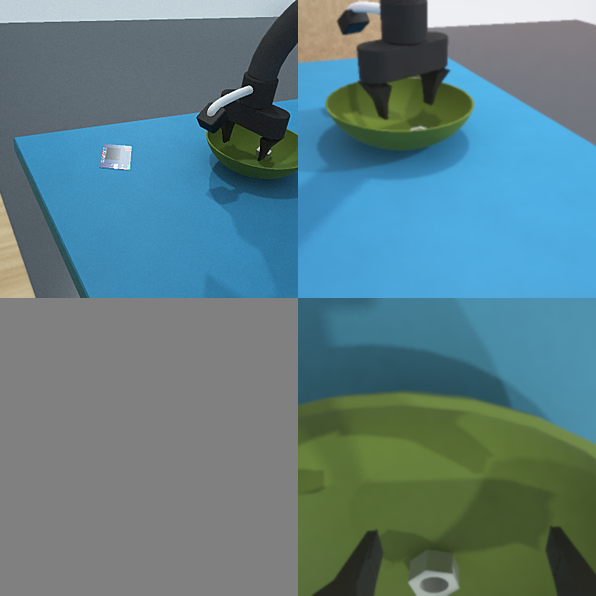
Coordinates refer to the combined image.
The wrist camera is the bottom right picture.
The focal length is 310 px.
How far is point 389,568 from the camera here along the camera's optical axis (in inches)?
7.40

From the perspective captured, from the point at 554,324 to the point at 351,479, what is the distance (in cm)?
11.0

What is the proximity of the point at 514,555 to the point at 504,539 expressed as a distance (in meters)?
0.013

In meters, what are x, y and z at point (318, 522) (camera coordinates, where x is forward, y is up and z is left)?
(0.161, -0.039, 0.066)

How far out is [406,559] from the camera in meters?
0.184

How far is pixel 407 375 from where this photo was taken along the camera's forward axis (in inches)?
4.82

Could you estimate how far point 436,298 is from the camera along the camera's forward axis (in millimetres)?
106

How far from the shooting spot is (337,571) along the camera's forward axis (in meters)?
0.179

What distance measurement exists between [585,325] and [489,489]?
3.28 inches

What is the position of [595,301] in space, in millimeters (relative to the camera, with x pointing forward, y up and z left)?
(106, 51, -52)

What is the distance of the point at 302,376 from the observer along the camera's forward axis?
123 millimetres

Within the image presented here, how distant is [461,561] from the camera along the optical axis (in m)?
0.186

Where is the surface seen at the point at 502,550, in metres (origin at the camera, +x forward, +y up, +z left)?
(0.178, -0.061, -0.033)

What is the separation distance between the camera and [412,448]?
5.37 inches

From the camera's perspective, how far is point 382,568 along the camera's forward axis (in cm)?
18.8
